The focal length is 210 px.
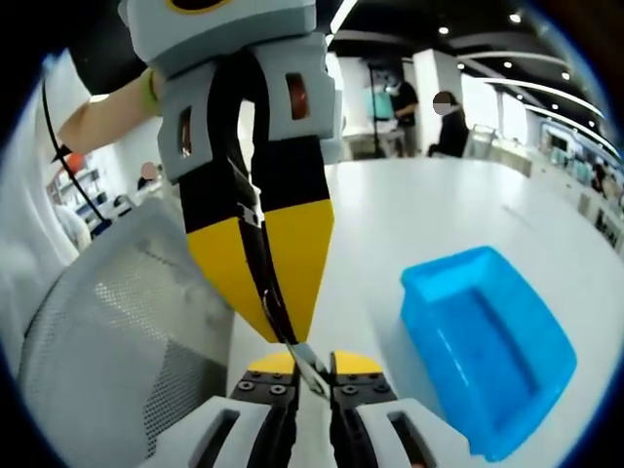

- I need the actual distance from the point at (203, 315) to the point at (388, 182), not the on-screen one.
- ~48.8 cm.
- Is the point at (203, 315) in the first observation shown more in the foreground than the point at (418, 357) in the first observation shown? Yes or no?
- No.
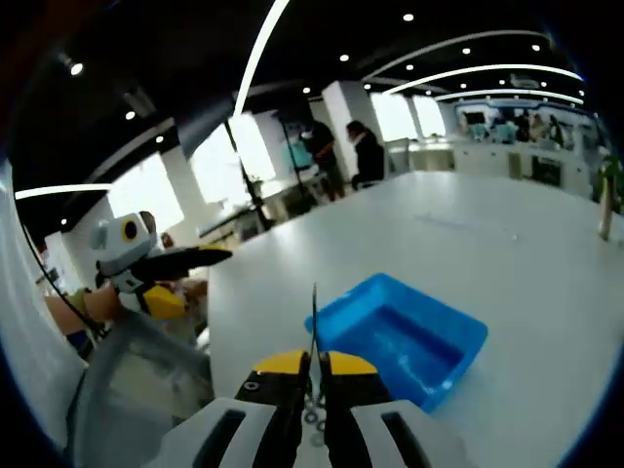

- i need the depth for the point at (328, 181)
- ~253.4 cm.
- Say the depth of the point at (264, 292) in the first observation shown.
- ~6.6 cm.
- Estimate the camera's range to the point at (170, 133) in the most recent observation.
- ~287.6 cm.
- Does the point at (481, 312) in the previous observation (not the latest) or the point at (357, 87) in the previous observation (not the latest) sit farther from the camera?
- The point at (357, 87) in the previous observation (not the latest).
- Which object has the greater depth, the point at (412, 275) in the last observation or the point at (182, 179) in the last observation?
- The point at (182, 179) in the last observation.
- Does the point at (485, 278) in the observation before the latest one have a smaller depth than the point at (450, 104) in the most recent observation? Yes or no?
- Yes.
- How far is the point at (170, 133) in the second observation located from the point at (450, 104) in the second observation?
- ~727.1 cm.
